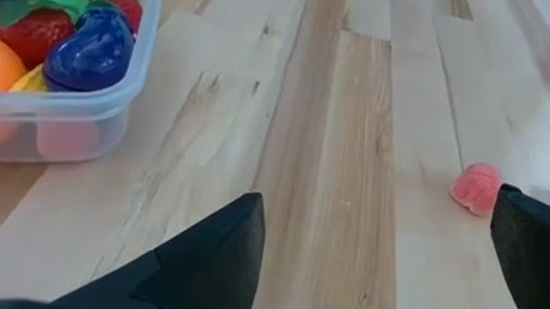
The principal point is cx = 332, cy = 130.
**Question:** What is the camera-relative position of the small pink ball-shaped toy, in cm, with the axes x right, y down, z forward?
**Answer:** (7.9, 3.2, 25.4)

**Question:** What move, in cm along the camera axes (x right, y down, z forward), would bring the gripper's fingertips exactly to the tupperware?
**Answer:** (-14.5, -2.1, 8.9)

